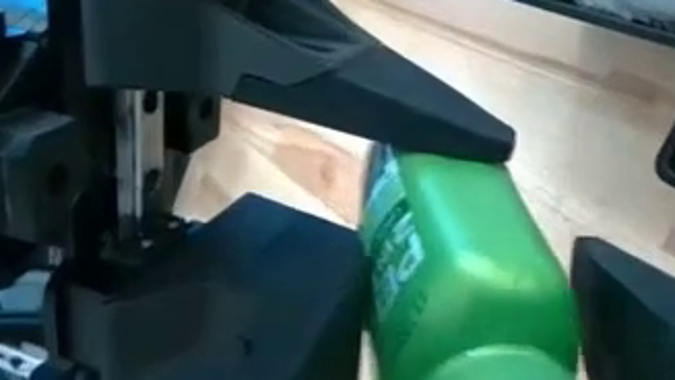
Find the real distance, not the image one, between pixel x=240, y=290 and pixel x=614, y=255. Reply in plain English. About 0.080 meters apart.
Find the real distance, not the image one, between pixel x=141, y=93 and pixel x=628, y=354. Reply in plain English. About 0.110 meters apart.
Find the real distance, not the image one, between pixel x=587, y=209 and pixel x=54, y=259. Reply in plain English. About 0.242 meters apart.
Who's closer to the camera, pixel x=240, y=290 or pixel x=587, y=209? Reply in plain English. That would be pixel x=240, y=290.
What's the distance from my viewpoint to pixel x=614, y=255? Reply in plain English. I'd say 0.095 meters.
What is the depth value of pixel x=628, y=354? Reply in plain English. It's 0.085 meters away.
